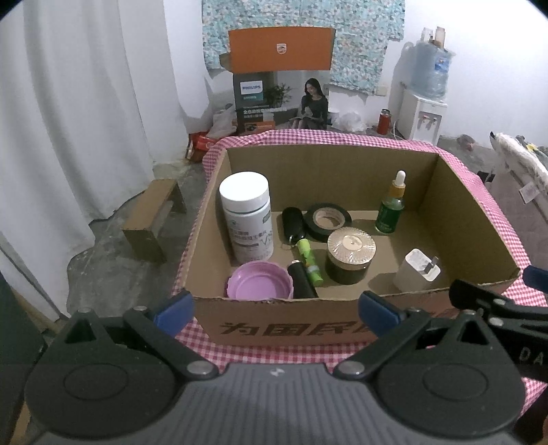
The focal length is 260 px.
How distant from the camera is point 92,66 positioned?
72.1cm

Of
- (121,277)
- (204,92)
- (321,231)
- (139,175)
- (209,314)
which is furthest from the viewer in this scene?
(204,92)

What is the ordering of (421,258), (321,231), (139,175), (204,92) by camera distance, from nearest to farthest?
(421,258) → (321,231) → (139,175) → (204,92)

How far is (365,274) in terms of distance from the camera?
0.300 metres

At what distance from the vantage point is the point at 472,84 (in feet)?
4.229

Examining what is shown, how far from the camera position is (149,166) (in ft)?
4.189

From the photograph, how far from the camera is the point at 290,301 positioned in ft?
0.552

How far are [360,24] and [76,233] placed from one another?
203.2 cm

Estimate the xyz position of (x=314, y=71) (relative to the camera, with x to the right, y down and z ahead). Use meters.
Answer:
(0.166, -0.722, 0.971)

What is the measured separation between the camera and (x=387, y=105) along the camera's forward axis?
1616 mm

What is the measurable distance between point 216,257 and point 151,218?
68.2 centimetres

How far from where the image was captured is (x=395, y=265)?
312 mm

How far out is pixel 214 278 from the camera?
0.247 m

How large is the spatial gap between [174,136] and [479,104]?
2.296m

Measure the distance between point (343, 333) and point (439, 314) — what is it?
98 mm

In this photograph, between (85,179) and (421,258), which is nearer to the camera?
(421,258)

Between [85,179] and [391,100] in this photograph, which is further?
[391,100]

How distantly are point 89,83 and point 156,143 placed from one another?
0.615m

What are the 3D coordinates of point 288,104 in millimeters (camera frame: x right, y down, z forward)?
(55, -600, 1084)

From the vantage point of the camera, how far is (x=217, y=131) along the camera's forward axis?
4.462 feet

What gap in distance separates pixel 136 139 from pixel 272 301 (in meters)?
1.325

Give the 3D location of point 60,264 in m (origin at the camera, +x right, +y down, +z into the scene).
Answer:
(-0.932, 0.132, 0.798)

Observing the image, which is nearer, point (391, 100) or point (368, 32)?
point (368, 32)
